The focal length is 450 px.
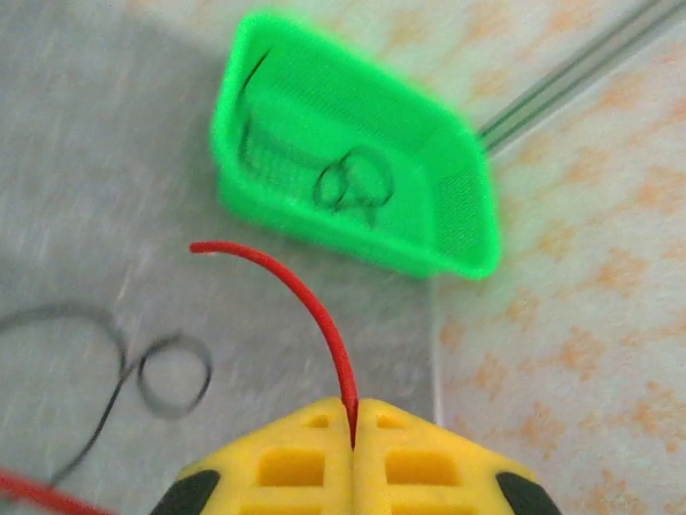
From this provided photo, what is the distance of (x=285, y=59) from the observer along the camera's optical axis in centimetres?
55.0

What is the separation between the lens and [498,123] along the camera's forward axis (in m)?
0.641

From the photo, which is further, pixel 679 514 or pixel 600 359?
pixel 600 359

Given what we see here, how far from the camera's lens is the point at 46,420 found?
338mm

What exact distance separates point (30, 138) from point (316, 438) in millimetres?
457

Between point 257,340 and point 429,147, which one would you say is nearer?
point 257,340

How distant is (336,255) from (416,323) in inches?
5.39

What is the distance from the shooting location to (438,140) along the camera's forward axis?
25.93 inches

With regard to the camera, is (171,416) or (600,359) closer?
(171,416)

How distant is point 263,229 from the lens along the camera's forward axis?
0.505 meters

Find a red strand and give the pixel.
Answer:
(313, 304)

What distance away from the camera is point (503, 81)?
1.948 feet

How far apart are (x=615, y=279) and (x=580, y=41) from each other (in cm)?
29.9

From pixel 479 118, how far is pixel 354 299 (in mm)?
339

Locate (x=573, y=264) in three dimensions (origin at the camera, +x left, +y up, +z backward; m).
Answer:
(-0.263, -0.009, -0.501)

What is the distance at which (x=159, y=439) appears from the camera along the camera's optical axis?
1.216 ft

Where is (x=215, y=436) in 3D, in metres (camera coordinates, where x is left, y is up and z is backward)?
(0.111, -0.156, -0.395)

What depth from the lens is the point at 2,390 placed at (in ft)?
1.088
